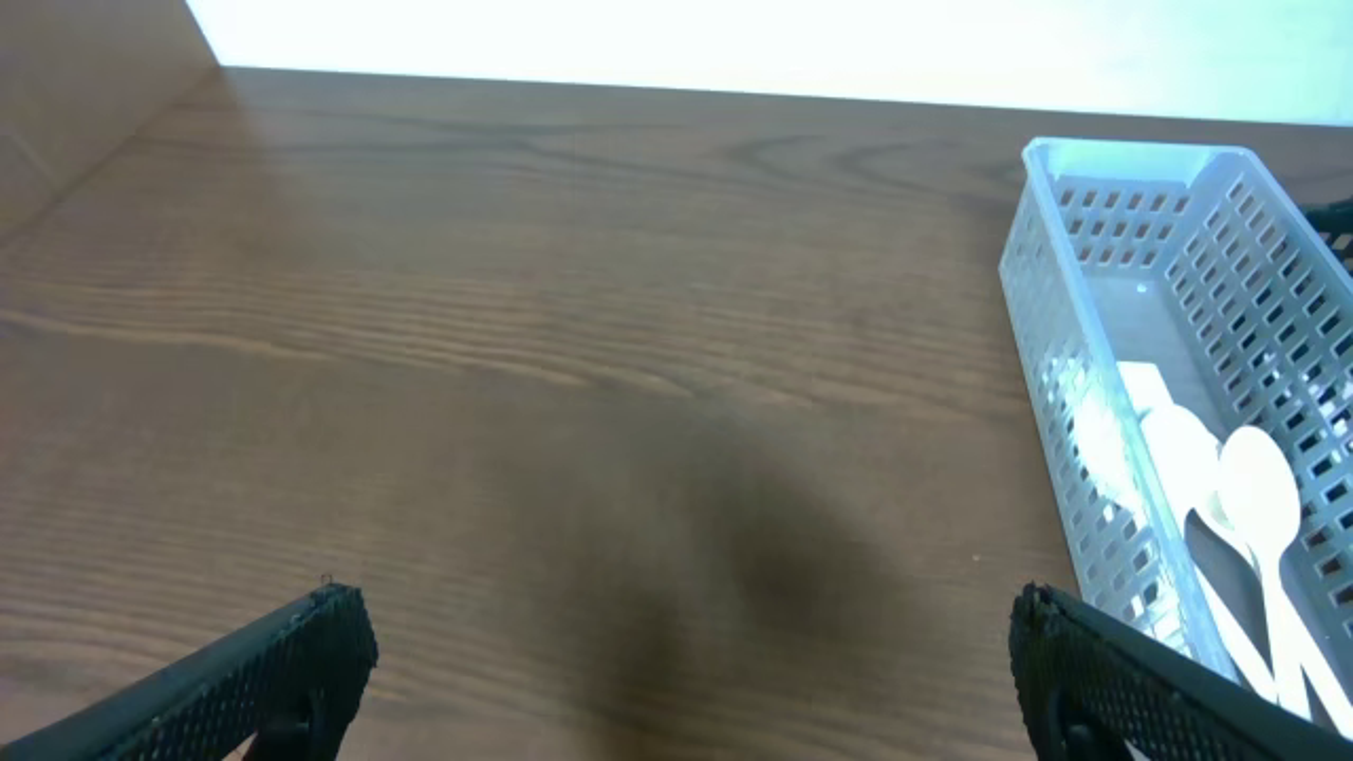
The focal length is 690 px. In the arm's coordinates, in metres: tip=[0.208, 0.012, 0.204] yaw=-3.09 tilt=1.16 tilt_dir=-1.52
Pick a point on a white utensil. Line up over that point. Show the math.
White utensil: pixel (1256, 487)
Going straight down, the gripper lands: below the image
Offset right in the image ≈ 0.277 m
Offset up in the image ≈ 0.140 m
Image right, in the arm's axes = (cos(yaw), sin(yaw)) = (cos(-3.09), sin(-3.09)) = (-0.999, -0.052)
Image up, in the arm's axes = (-sin(yaw), cos(yaw)) = (0.052, -0.999)
Move = offset right × image right + offset up × image up = 0.277 × (-0.999, -0.052) + 0.140 × (0.052, -0.999) = (-0.269, -0.154) m
Goal = tip + move = (0.208, 0.012) + (-0.269, -0.154) = (-0.061, -0.142) m
Distance to move = √((-0.269)² + (-0.154)²) = 0.310 m
Lined up before moving (within 0.02 m)? 0.310 ≥ 0.02, so no
